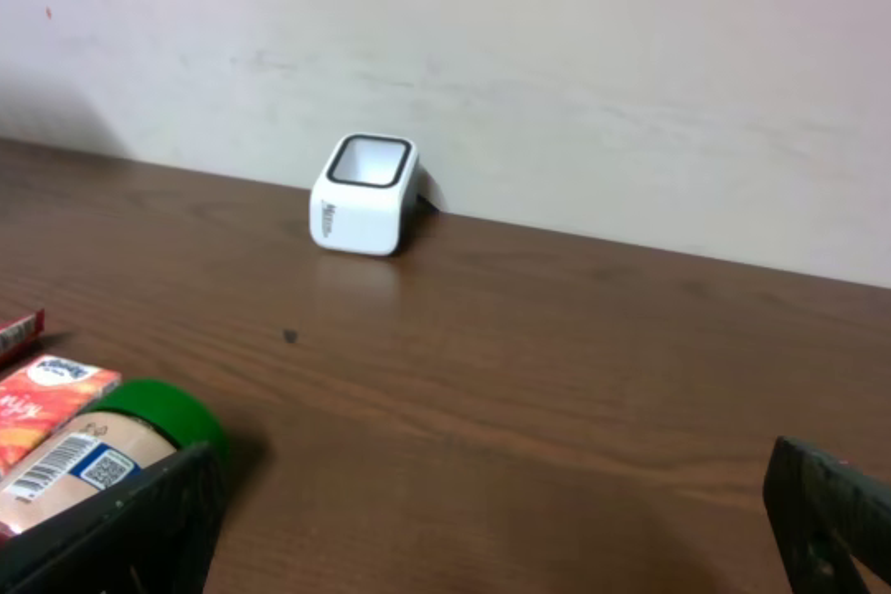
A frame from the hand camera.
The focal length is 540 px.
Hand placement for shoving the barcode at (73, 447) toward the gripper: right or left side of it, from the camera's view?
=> left
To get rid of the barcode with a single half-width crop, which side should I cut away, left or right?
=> left
